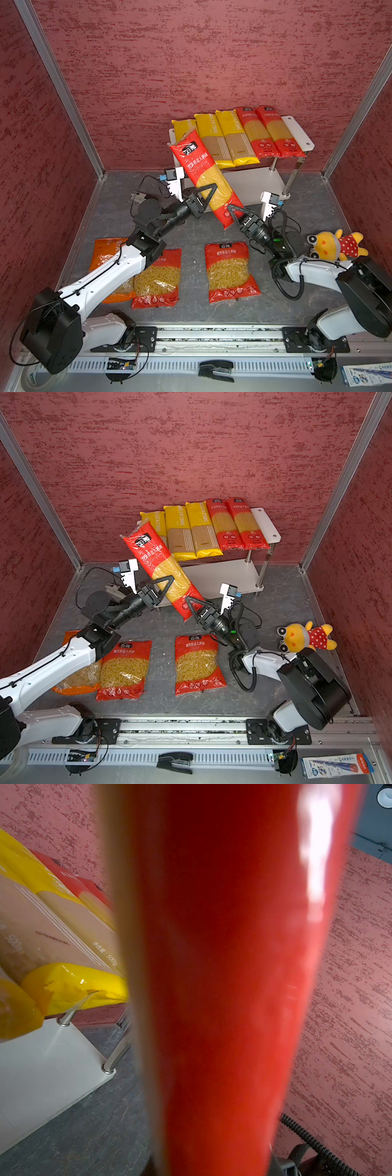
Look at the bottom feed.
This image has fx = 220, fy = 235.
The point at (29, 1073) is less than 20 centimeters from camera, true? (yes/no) No.
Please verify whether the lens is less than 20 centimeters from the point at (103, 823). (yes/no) Yes.
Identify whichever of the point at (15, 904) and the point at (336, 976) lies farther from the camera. The point at (336, 976).
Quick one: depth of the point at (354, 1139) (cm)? About 56.9 centimeters.
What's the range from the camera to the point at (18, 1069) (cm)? About 41.5 centimeters.
